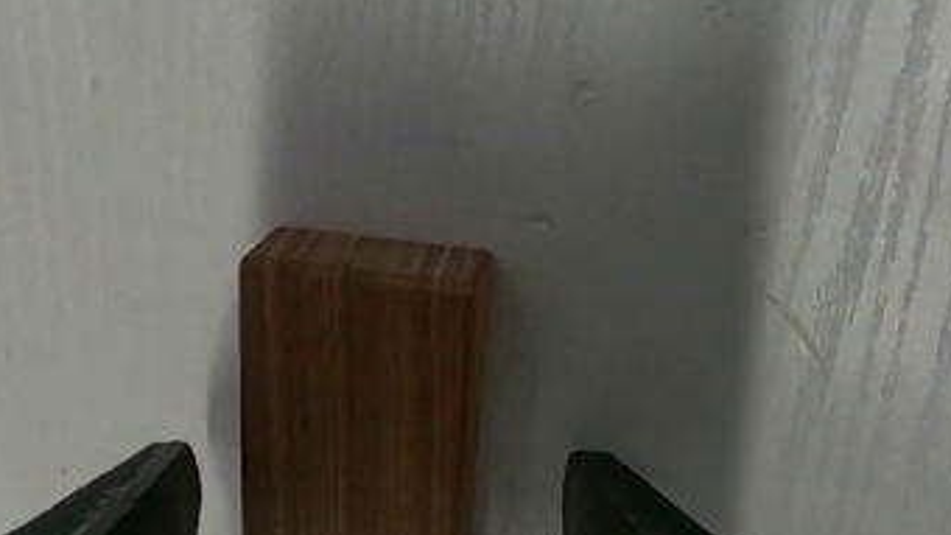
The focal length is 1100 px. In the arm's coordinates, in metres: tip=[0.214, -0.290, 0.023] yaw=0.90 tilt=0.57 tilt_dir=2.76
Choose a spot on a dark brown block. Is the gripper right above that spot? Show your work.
Dark brown block: pixel (359, 329)
Spot straight below the gripper: (379, 472)
Gap right in the picture ≈ -0.001 m
Gap up in the picture ≈ 0.024 m
Picture right, in the arm's axes = (cos(yaw), sin(yaw)) = (cos(0.90), sin(0.90)) = (0.622, 0.783)
Picture up, in the arm's axes = (-sin(yaw), cos(yaw)) = (-0.783, 0.622)
Move = gap right * picture right + gap up * picture up = -0.001 * (0.622, 0.783) + 0.024 * (-0.783, 0.622) = (-0.019, 0.014) m
Target = tip + move = (0.214, -0.290) + (-0.019, 0.014) = (0.195, -0.276) m
Length of the move = sqrt((-0.019)^2 + 0.014^2) = 0.024 m
Lined up (within 0.02 m)? 0.024 >= 0.02, so no
